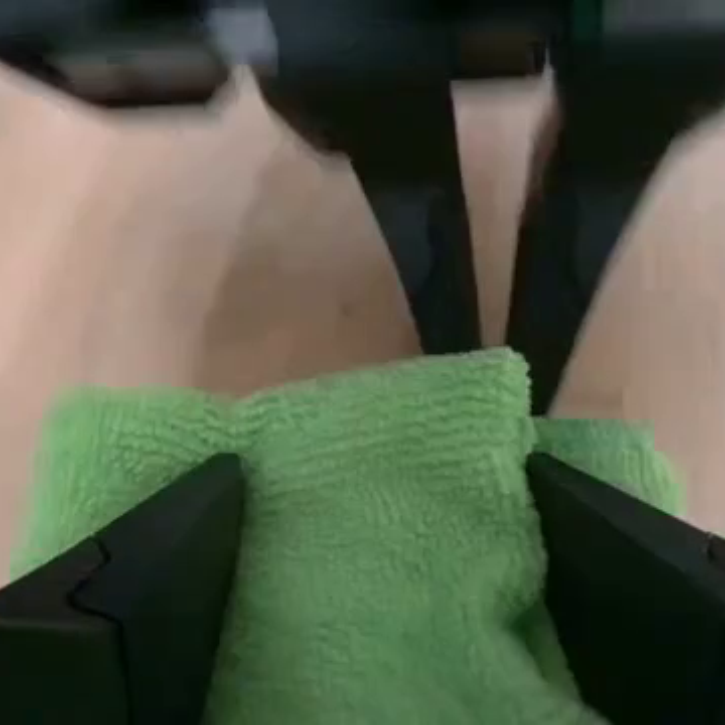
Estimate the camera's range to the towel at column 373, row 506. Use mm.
99

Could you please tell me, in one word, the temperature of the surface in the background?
Unknown

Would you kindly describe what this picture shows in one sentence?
A folded green towel sits between the black jaws of a gripper, with other dark mechanical parts and a blurry light brown surface behind it.

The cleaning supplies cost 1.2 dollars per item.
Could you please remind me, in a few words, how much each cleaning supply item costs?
1.2 dollars per item

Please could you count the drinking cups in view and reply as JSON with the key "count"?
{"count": 0}

